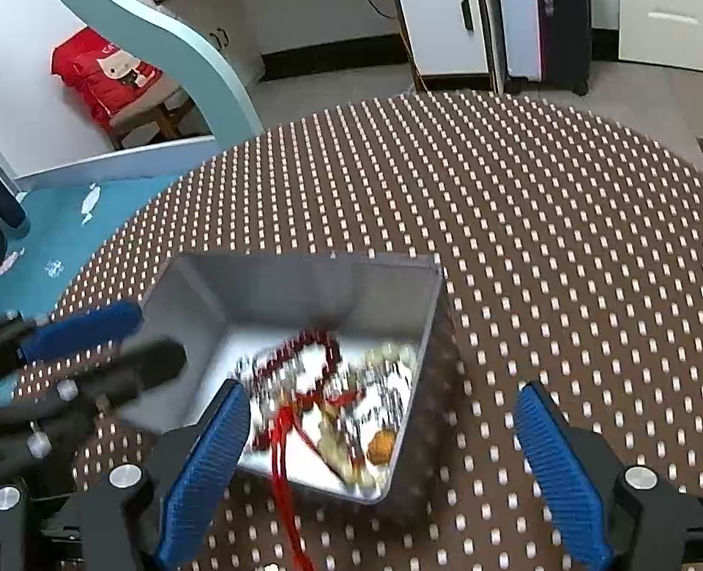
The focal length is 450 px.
Along the camera's viewing axis, the spot at pixel (88, 91) is 1.427 meters out.
The vector from the spot at pixel (649, 113) to the spot at pixel (88, 91) has a length of 2.141 meters.
From the viewpoint, the spot at pixel (649, 113) is farther than the spot at pixel (666, 299) by approximately 1.116 meters.
The camera depth at the spot at pixel (504, 343) is 0.216 meters.
